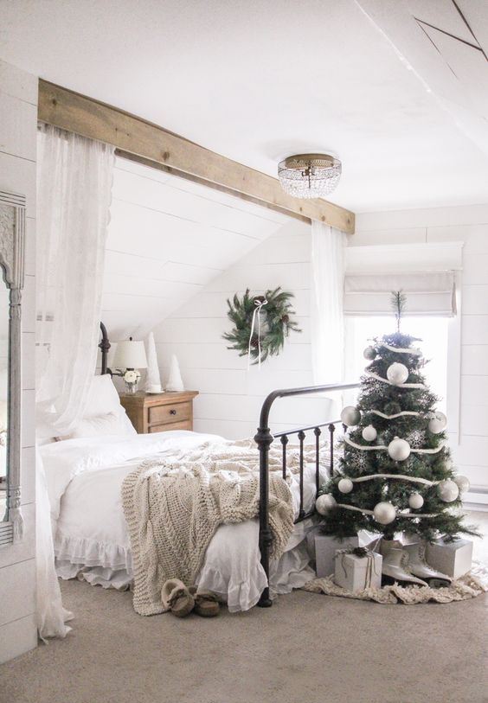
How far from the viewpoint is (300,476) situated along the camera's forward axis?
386 cm

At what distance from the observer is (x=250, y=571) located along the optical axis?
3451mm

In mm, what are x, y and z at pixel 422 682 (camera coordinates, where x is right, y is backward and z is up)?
(684, -2754, -1269)

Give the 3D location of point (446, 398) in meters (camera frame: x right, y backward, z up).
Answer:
(1.66, -5.90, -0.38)

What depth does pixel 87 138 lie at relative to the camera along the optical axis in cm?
348

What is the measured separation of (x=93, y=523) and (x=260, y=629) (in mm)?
1127

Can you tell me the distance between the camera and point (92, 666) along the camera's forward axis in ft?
9.42

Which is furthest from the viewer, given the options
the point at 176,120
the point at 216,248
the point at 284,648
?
the point at 216,248

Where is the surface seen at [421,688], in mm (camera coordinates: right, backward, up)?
(669, -2707, -1270)

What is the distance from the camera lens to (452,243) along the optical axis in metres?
5.84

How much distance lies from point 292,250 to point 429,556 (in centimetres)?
316

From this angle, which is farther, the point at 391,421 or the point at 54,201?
the point at 391,421

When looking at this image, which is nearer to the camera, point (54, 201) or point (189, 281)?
point (54, 201)

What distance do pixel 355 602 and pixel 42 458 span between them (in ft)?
6.41

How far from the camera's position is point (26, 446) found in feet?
9.96

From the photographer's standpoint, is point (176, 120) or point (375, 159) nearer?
point (176, 120)

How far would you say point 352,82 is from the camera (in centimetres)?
311

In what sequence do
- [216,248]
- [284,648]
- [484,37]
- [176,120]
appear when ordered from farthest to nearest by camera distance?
[216,248] → [176,120] → [284,648] → [484,37]

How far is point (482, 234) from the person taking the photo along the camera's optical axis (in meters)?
5.78

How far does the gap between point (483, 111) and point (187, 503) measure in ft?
7.49

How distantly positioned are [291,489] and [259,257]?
3.04m

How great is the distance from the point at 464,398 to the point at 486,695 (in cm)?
341

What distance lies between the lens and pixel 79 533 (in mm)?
3924
